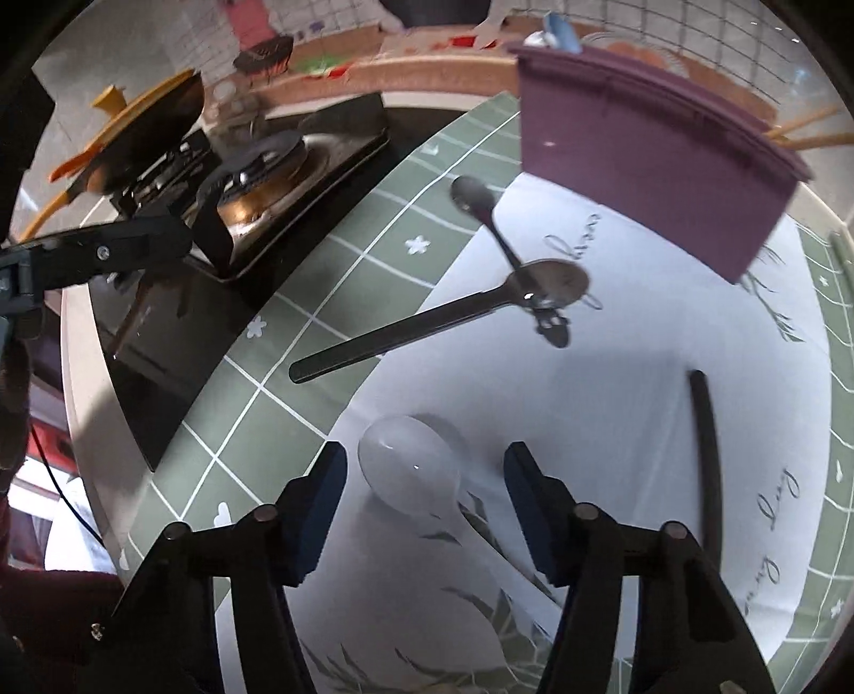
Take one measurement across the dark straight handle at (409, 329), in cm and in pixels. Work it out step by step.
Actual span ~ 12.2 cm
Opposite edges: (289, 375), (509, 292)
Span in pixels = sqrt((509 - 289)**2 + (375 - 292)**2) = 235 px
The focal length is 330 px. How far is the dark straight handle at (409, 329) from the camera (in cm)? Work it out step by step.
Depth = focal length * actual span / span in pixels = 330 * 12.2 / 235 = 17.1 cm
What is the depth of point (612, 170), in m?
0.157
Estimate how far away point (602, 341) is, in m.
0.144
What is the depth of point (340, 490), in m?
0.104
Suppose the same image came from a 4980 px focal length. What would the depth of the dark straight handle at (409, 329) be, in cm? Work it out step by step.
Depth = focal length * actual span / span in pixels = 4980 * 12.2 / 235 = 258.5 cm
